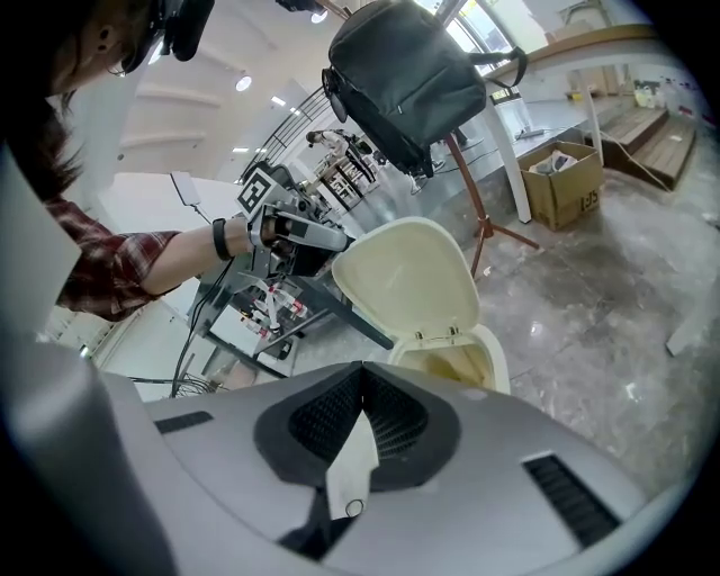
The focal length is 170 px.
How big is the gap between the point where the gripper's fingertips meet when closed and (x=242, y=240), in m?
0.244

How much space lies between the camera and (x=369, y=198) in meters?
2.420

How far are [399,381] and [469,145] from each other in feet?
6.711

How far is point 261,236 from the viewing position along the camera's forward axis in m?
0.203

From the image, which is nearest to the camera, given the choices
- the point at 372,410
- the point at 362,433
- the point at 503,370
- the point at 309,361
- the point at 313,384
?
the point at 313,384

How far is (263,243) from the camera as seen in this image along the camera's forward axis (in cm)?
21.0

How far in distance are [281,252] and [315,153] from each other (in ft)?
22.028

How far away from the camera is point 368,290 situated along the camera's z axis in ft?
0.906

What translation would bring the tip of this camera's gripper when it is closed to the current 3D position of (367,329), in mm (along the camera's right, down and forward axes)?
(30, 172, 661)

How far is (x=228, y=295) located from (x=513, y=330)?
116.3cm

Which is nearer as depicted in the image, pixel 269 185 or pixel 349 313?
pixel 269 185

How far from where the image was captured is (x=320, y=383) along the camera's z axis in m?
0.076

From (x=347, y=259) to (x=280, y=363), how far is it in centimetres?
172.6

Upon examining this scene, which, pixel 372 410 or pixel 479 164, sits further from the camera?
pixel 479 164

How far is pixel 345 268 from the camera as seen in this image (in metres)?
0.251

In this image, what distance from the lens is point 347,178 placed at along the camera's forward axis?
2893 millimetres

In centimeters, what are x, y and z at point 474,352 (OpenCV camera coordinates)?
(20.0, 12.9, 25.8)

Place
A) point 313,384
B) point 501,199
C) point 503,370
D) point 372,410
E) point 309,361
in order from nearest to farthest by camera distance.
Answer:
point 313,384 → point 372,410 → point 503,370 → point 501,199 → point 309,361

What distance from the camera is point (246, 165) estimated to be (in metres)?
5.150

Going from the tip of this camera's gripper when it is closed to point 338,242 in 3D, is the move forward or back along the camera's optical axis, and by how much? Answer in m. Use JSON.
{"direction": "forward", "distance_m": 0.107}

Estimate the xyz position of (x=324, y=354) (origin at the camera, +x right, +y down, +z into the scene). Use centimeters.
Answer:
(-27.9, 55.0, 117.6)

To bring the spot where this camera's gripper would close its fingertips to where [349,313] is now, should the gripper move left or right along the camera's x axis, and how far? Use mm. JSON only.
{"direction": "left", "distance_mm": 48}

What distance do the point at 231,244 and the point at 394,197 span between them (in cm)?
164.1

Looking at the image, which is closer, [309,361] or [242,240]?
[242,240]

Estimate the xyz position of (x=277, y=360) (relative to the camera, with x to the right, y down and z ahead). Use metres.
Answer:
(-0.887, 0.836, 1.565)

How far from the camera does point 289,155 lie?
16.580 ft

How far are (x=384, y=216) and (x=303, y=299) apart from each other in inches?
37.11
